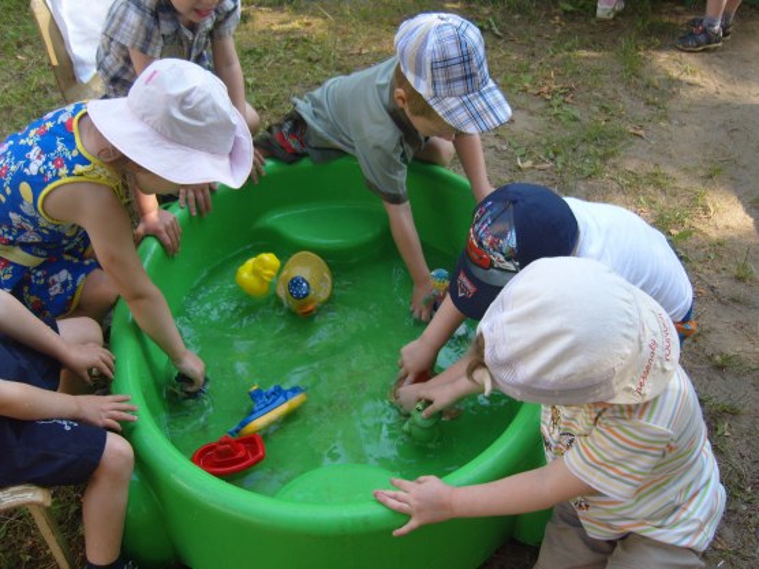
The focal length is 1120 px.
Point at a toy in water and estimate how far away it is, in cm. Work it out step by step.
Pixel: (268, 408)
Opposite edges: (227, 433), (302, 388)
Size in the image = √((302 - 227)² + (433 - 388)²) = 87 px
Real size ≈ 14.5 cm
Depth = focal length · real size / size in the image = 1120 · 14.5 / 87 = 186.7 cm
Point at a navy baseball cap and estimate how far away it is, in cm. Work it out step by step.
Pixel: (509, 242)
Opposite edges: (453, 303), (557, 194)
Size in the image = √((557 - 453)² + (303 - 194)²) = 151 px
Real size ≈ 21.2 cm
Depth = focal length · real size / size in the image = 1120 · 21.2 / 151 = 157.2 cm
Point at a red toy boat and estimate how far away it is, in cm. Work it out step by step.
Pixel: (230, 455)
Opposite edges: (193, 461), (262, 448)
Size in the image = √((262 - 193)² + (461 - 448)²) = 70 px
Real size ≈ 11.1 cm
Depth = focal length · real size / size in the image = 1120 · 11.1 / 70 = 177.6 cm
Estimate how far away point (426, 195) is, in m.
2.161
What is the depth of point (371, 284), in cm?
214.6
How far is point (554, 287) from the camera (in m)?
1.289
